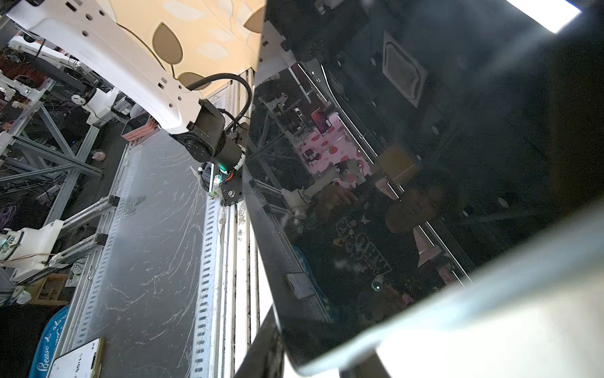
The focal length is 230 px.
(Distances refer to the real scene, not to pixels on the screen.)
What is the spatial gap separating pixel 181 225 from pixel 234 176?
0.168m

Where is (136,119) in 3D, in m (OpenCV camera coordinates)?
(-0.620, -0.247, 0.864)

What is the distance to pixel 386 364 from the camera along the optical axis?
0.257 m

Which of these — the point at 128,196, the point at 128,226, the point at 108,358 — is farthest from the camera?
the point at 128,196

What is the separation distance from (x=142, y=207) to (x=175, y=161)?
144 millimetres

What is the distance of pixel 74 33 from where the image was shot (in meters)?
0.245

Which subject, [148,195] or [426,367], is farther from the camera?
[148,195]

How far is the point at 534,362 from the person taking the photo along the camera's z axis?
20.4 centimetres

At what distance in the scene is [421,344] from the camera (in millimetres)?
248

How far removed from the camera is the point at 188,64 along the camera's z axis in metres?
0.644

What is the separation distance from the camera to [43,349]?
2.199 ft

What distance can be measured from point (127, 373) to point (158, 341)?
3.01 inches

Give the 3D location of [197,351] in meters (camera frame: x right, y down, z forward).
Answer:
(-0.168, 0.244, 0.376)

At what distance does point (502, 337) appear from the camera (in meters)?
0.219

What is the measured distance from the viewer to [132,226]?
0.618 metres

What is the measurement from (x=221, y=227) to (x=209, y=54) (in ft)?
1.533

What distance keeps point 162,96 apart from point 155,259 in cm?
35.3

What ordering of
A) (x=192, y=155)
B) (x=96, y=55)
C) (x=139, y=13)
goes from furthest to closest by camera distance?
(x=139, y=13), (x=192, y=155), (x=96, y=55)

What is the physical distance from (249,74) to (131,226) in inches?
19.95

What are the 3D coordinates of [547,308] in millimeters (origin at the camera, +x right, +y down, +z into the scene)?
(239, 109, 212)

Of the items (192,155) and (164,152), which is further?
(164,152)

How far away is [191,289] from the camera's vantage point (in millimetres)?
435

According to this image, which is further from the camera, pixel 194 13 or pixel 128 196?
pixel 128 196
